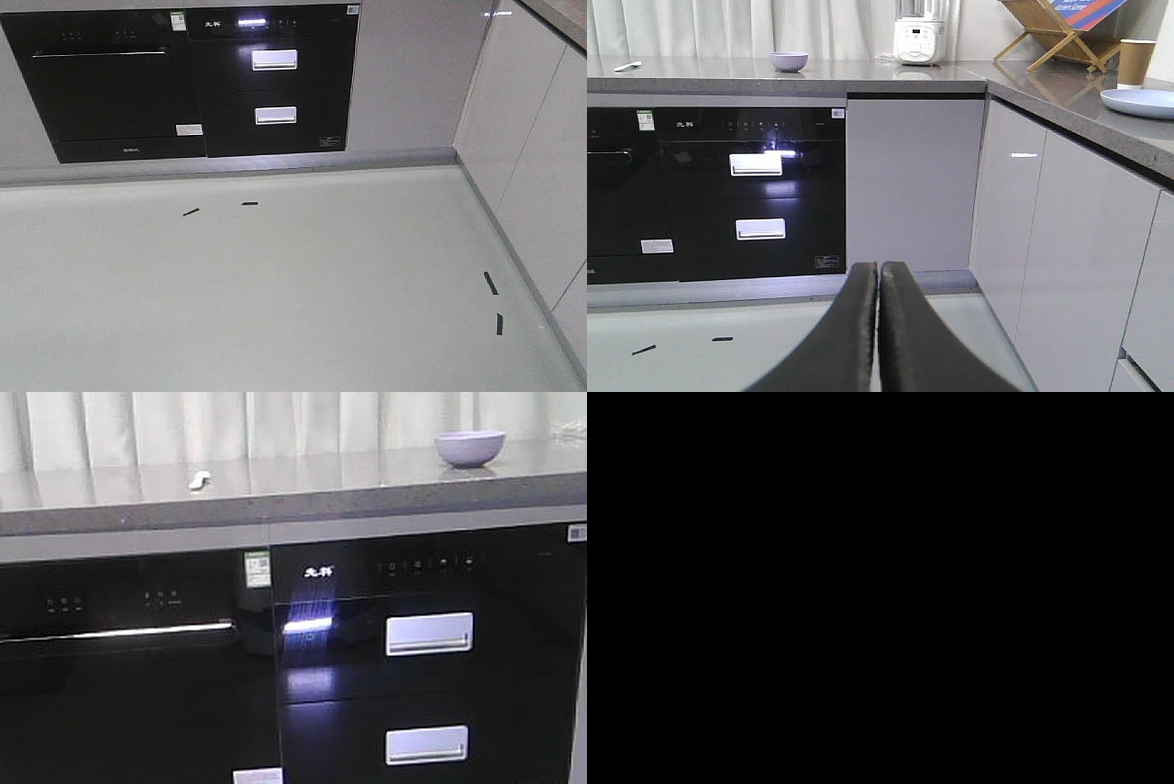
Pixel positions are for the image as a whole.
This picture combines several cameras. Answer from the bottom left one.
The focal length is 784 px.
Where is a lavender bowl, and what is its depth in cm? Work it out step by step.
Pixel: (468, 448)
Edge pixels: (439, 451), (502, 448)
Span in pixels = sqrt((502 - 439)**2 + (451 - 448)**2) = 63 px
Physical span ~ 11.5 cm
Distance from the camera = focal length * physical span / span in pixels = 784 * 11.5 / 63 = 143.1 cm
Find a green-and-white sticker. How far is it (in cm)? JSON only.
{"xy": [254, 564], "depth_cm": 140.6}
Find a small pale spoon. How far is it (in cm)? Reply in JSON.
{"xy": [199, 479], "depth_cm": 151.2}
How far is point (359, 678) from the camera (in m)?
1.507
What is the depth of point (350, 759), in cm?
157.5
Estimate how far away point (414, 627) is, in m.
1.471
